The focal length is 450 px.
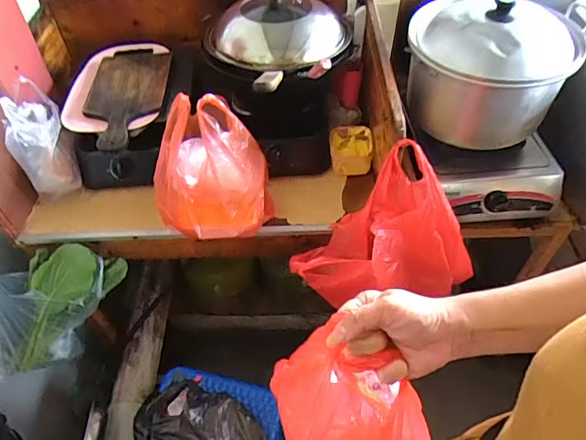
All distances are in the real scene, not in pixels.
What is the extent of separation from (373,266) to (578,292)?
437 mm

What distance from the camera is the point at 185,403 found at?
0.889 m

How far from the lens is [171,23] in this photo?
3.874 feet

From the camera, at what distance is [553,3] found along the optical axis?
92.0cm

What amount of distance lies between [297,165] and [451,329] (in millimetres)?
662

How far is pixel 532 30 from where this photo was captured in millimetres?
834

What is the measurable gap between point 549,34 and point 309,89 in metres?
0.473

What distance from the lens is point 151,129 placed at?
3.249 feet

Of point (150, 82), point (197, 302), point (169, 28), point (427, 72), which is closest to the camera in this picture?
point (427, 72)

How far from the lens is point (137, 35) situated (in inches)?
48.49

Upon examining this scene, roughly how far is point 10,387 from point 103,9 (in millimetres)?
981

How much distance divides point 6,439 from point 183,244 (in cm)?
53.3

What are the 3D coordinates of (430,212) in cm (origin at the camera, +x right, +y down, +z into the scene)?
(25.2, -1.3, 82.6)

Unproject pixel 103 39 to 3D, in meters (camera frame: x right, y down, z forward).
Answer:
(-0.540, -0.516, 1.256)

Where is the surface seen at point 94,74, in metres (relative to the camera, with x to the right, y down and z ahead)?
(-0.475, -0.347, 1.053)

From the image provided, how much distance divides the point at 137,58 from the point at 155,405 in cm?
83.4

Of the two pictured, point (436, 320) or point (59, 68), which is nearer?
point (436, 320)

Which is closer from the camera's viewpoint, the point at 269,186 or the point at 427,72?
the point at 427,72

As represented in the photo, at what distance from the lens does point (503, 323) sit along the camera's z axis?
419 mm

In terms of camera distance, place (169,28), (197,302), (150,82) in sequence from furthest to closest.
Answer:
(197,302), (169,28), (150,82)

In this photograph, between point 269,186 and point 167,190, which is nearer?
point 167,190

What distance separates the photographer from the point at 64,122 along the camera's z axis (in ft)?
3.197

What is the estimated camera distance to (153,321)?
1.410m
